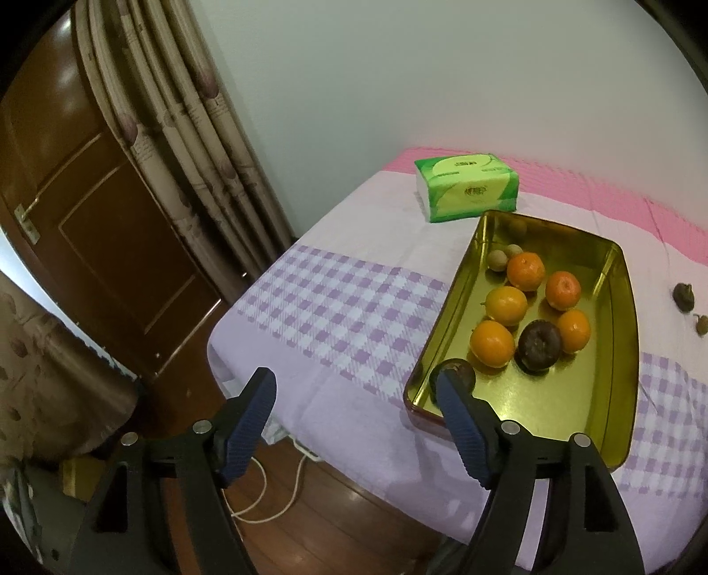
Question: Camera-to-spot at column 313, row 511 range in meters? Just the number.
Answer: 0.562

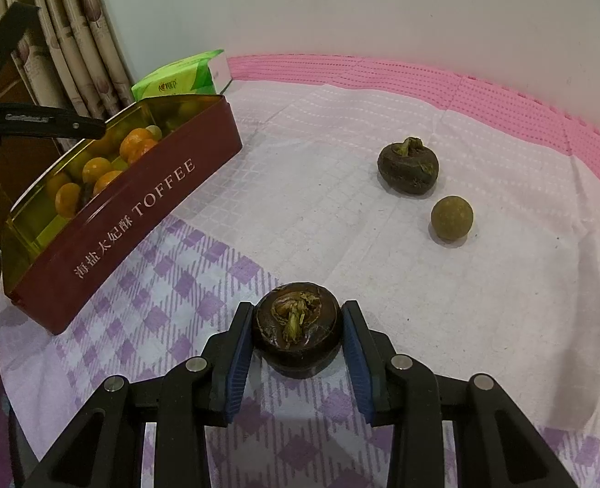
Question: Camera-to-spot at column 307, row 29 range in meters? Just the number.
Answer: 0.395

